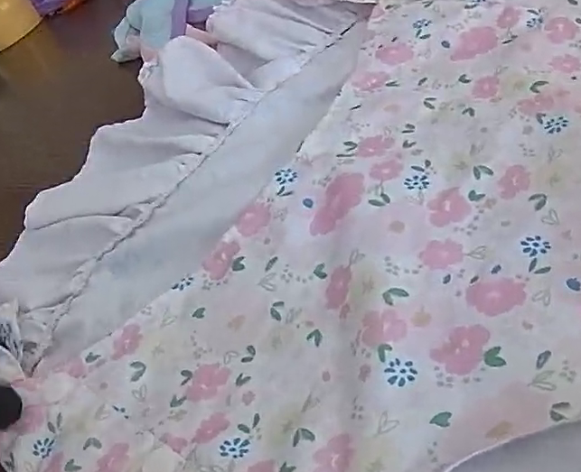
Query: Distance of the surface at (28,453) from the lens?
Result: Roughly 23.3 cm from the viewpoint.
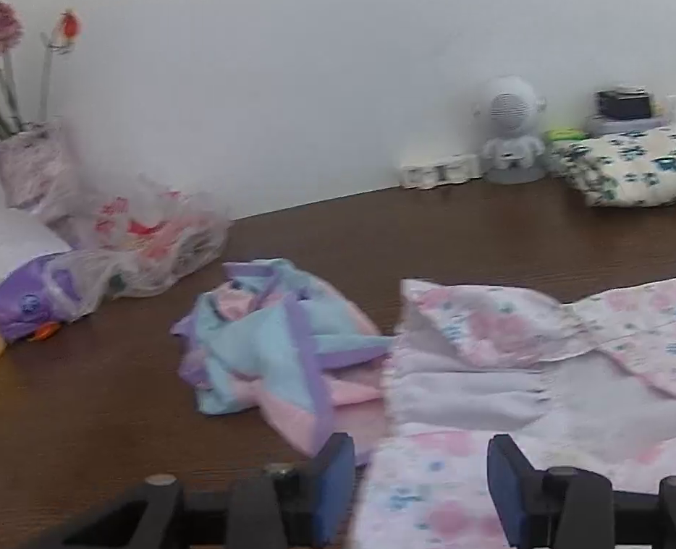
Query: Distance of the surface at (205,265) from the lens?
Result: Roughly 61.7 cm from the viewpoint.
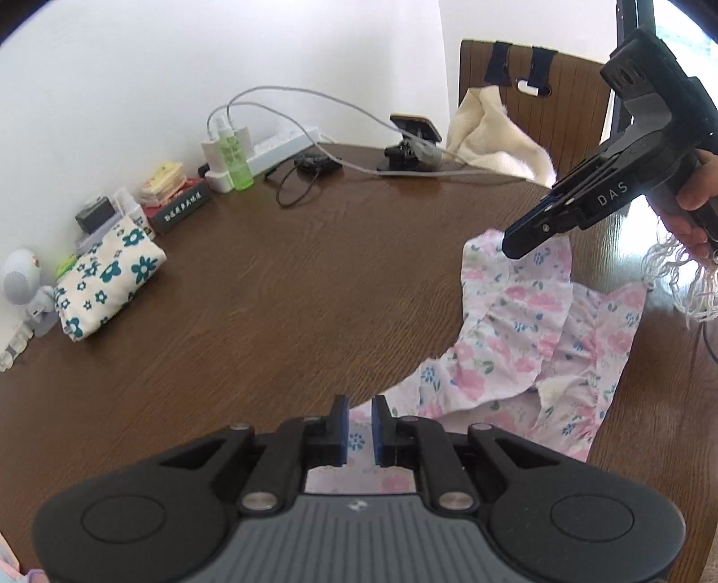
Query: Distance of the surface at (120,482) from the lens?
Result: Roughly 5.3 cm from the viewpoint.
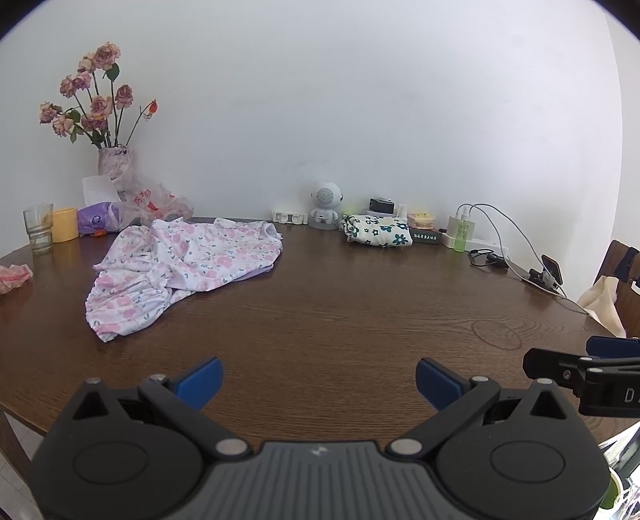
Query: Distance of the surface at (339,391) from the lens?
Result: Roughly 23.0 cm from the viewpoint.
